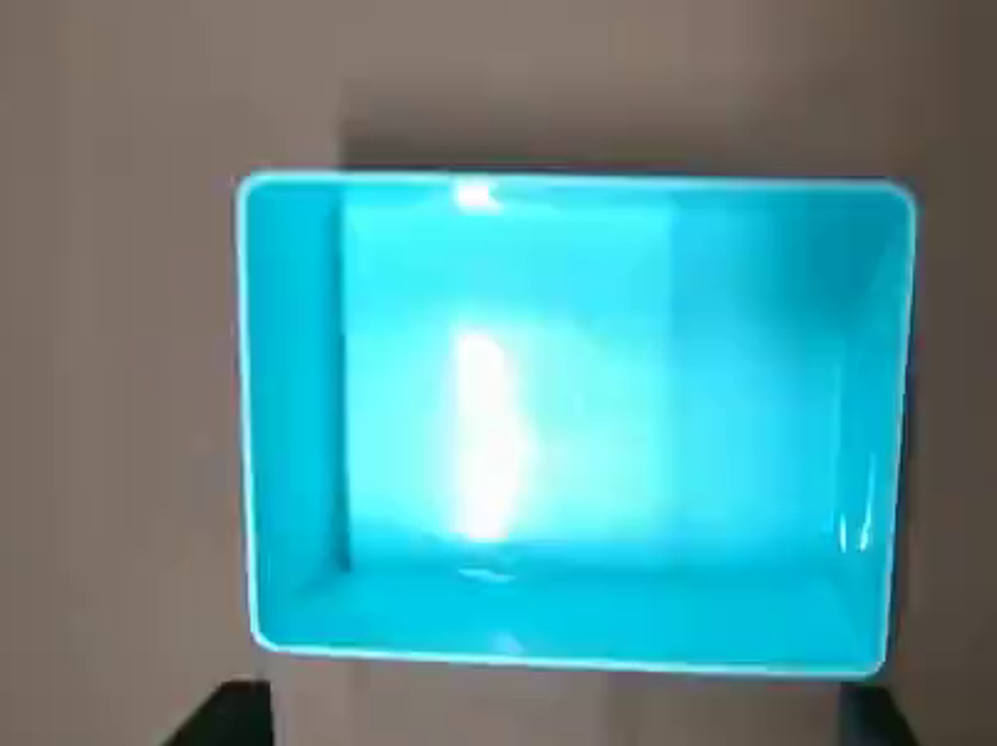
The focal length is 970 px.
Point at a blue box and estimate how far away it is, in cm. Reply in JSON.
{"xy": [571, 420], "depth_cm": 56.9}
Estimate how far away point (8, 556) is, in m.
0.598
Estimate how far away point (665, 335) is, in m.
0.560
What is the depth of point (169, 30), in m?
0.550
